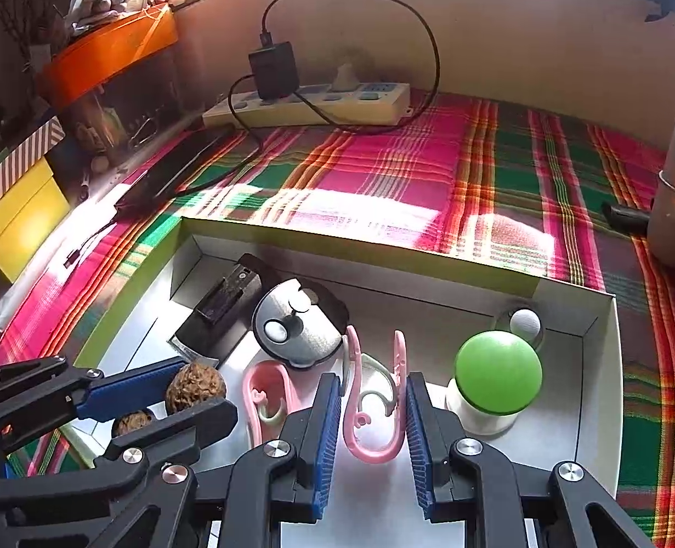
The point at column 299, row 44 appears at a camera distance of 39.0 cm.
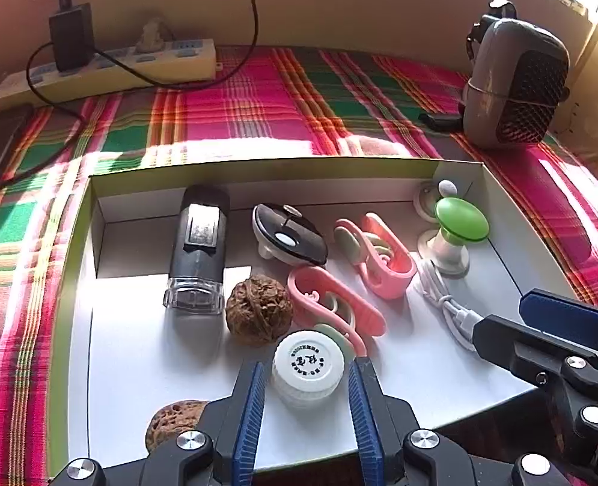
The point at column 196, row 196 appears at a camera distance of 18.5 cm.
